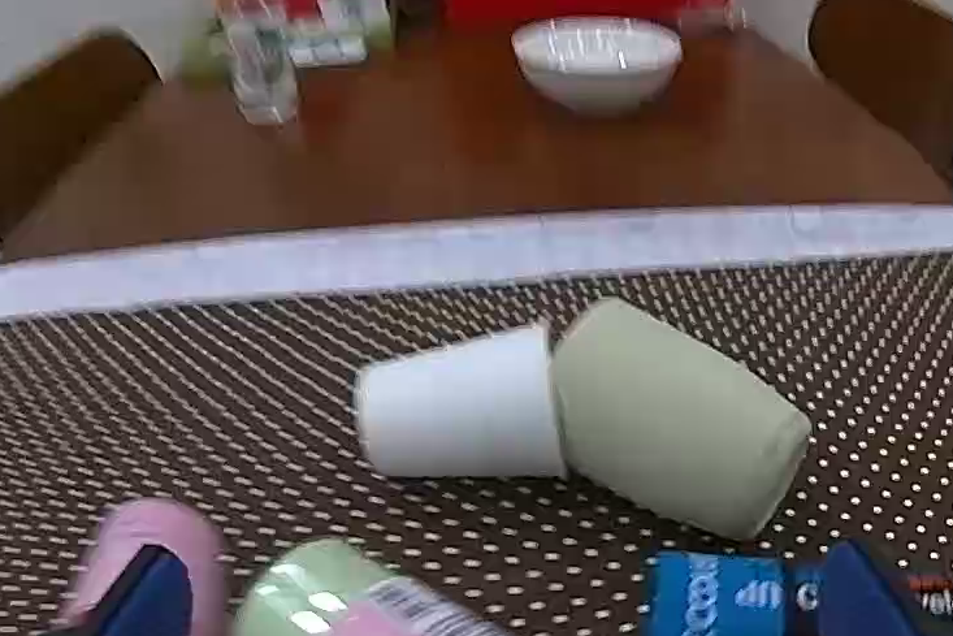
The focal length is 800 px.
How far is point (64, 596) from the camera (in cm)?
32.4
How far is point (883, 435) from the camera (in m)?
0.383
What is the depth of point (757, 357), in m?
0.445
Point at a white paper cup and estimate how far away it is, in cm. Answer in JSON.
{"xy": [468, 410], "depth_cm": 34.7}
